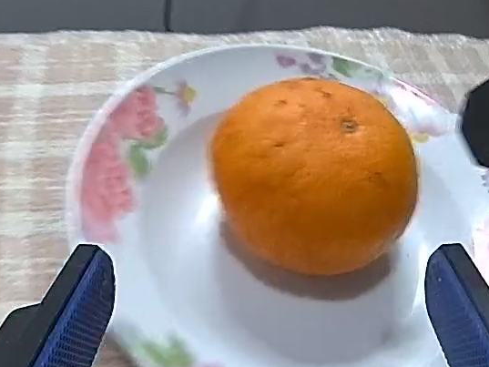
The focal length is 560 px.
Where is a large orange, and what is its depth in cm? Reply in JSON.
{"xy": [314, 165], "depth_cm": 17.0}
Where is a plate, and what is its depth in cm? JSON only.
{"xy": [233, 334], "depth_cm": 17.6}
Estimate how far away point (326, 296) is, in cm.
19.8
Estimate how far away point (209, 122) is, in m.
0.233
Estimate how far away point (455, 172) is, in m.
0.236
